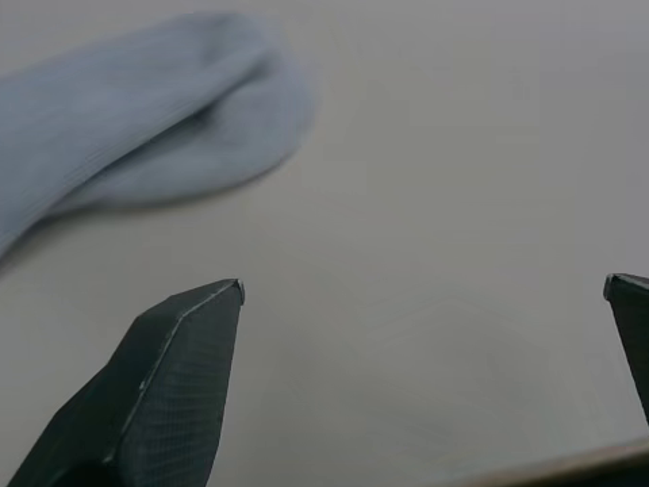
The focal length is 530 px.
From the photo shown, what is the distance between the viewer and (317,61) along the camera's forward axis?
0.230 meters

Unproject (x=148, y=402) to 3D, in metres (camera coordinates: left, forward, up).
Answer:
(0.020, 0.063, -0.018)

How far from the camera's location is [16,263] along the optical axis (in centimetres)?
16.0

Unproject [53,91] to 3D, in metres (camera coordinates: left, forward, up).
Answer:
(0.102, 0.209, 0.057)

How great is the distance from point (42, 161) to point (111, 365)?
0.454 feet

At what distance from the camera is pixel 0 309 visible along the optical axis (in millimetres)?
149

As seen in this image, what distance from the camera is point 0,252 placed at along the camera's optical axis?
16.0cm

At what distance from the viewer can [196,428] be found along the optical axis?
0.074 meters

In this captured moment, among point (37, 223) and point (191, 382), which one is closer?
point (191, 382)

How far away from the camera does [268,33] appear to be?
245mm

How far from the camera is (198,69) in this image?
0.223 metres

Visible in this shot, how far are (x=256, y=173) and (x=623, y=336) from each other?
127 mm

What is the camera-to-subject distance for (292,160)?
18.9cm

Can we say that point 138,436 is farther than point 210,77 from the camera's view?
No

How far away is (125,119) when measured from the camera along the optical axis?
7.79 inches

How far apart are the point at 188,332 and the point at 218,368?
0.013 metres

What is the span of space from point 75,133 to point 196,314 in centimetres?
14.0

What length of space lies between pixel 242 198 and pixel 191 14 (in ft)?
0.415

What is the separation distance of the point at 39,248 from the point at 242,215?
60mm

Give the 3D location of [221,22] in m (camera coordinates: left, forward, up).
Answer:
(0.047, 0.251, 0.102)

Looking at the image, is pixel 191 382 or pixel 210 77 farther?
pixel 210 77
